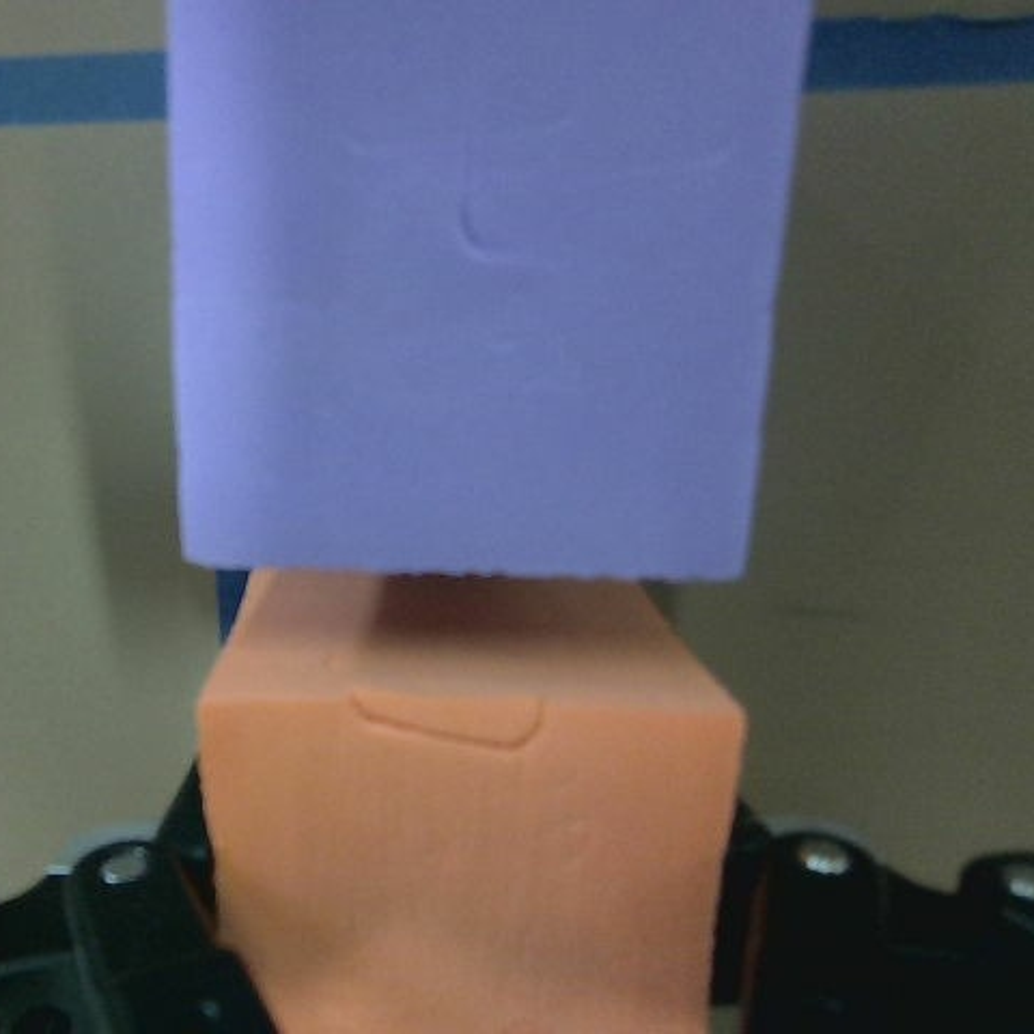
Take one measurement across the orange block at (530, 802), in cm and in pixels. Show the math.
Actual span ≈ 5.8 cm
Endpoints: (205, 802), (733, 802)
Span in the image = 733 - 205 = 528 px
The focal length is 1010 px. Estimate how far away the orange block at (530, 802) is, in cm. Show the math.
Depth = focal length * actual span / span in the image = 1010 * 5.8 / 528 = 11.1 cm
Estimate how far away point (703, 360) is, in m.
0.098
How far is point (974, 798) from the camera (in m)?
0.172
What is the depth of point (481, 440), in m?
0.101
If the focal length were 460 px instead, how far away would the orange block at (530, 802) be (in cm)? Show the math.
Depth = focal length * actual span / span in the image = 460 * 5.8 / 528 = 5.1 cm
